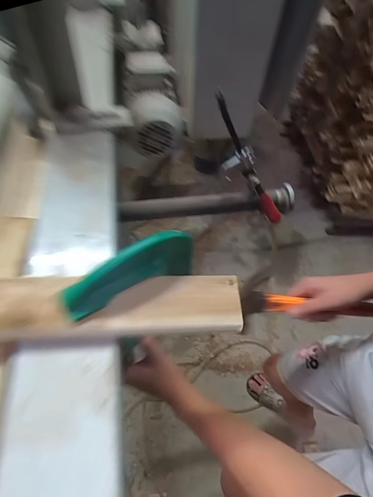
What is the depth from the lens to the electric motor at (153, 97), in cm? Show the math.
Edge pixels: (147, 20), (168, 155)
Real size across the view: about 33.9 cm
Size in the image = sqrt((168 - 147)^2 + (155 - 20)^2) = 137 px
Focal length: about 260 px
Depth = focal length * real size / size in the image = 260 * 33.9 / 137 = 64.3 cm
